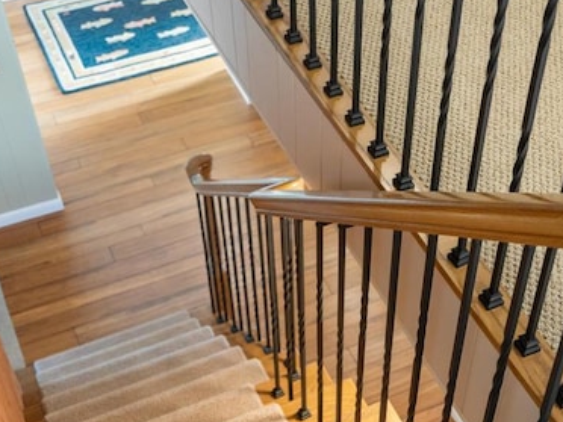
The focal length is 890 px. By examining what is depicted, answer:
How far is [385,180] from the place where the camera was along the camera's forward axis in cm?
193

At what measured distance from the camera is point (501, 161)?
1873mm

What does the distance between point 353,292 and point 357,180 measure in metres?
2.99

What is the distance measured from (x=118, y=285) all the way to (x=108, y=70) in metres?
2.25

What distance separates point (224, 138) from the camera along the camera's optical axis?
20.3 feet

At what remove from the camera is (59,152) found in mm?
6212

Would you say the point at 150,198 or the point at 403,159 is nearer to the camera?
the point at 403,159

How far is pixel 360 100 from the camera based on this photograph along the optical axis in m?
2.15

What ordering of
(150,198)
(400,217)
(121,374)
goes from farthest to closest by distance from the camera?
(150,198)
(121,374)
(400,217)

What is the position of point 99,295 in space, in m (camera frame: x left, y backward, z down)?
(1.06, -5.24, 0.50)

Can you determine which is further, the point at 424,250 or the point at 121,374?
the point at 121,374

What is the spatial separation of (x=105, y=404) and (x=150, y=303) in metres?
1.82

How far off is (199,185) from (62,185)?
107 inches

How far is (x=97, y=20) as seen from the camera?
7.50 meters

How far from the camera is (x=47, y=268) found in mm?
5420

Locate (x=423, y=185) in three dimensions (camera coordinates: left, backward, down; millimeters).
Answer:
(-304, -1903, -55)

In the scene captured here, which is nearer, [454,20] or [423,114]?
[454,20]

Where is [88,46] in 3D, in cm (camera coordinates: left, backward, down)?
(152, -719, -130)

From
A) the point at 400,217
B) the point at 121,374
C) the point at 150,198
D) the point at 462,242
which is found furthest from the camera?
the point at 150,198

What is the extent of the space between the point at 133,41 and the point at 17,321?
2.88m

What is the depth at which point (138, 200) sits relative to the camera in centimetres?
578

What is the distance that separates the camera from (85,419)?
3293 mm

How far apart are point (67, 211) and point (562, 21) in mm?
4164
